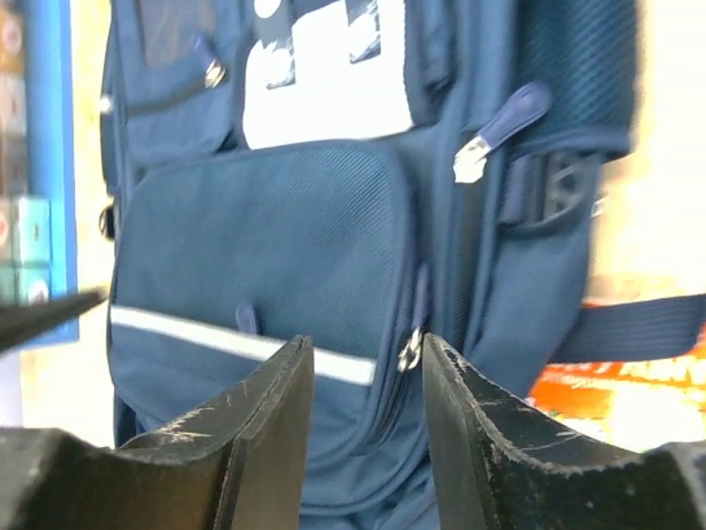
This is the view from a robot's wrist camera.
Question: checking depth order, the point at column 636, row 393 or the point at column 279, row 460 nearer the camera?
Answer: the point at column 279, row 460

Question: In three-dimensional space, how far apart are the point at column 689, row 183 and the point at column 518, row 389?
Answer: about 4.5 inches

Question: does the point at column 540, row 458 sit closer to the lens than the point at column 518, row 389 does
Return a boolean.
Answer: true

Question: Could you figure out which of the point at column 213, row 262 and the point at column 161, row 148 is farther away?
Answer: the point at column 161, row 148

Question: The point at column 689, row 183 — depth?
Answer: about 8.3 inches

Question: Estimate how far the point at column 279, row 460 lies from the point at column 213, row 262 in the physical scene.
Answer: about 8.5 inches

